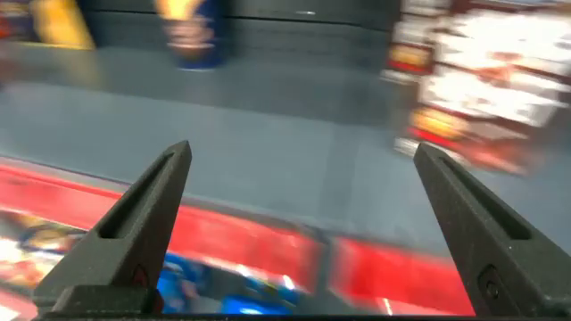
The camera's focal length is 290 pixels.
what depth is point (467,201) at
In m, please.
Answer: Looks like 0.087 meters.
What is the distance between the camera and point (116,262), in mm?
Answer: Point (116,262) sits about 67 millimeters away.
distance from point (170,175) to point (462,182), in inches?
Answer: Close to 3.9 inches.
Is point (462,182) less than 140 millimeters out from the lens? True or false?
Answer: True
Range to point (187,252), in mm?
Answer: About 216 millimeters from the camera.
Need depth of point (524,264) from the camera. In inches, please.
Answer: The depth is 2.7 inches.
